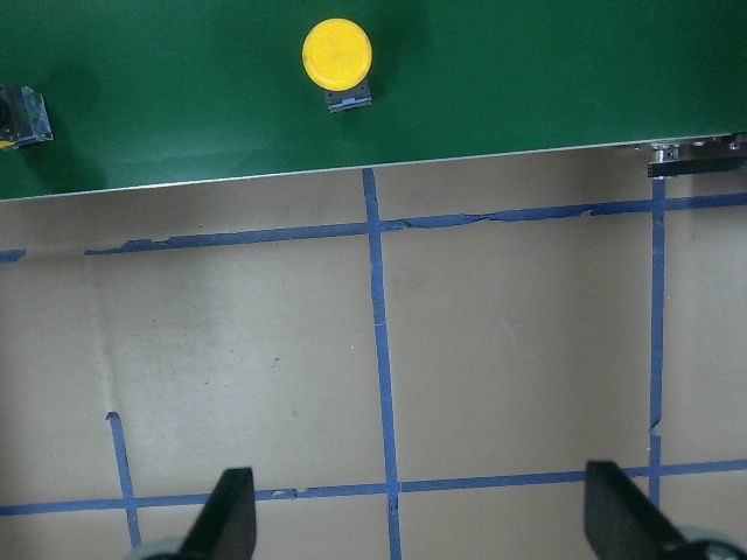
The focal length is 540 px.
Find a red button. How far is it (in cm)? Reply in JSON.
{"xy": [21, 117], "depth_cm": 36.8}
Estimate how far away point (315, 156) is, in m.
0.379
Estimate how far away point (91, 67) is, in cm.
37.7
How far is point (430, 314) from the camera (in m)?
0.471
